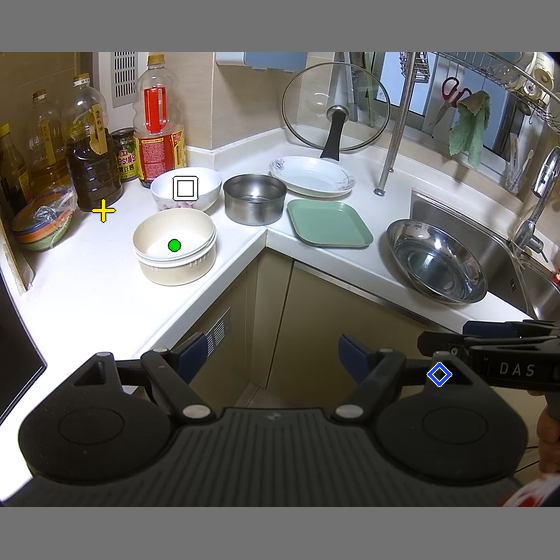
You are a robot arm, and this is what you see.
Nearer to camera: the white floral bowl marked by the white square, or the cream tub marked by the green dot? the cream tub
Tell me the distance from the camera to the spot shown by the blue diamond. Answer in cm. roughly 6.9 cm
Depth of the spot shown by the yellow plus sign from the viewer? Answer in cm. roughly 44.7 cm
